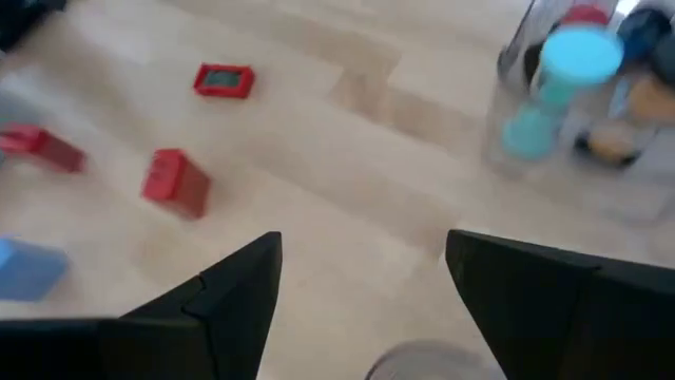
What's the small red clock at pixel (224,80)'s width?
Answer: approx. 0.038 meters
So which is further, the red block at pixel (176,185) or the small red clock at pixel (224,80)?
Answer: the small red clock
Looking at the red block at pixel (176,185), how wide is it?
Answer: approx. 0.057 meters
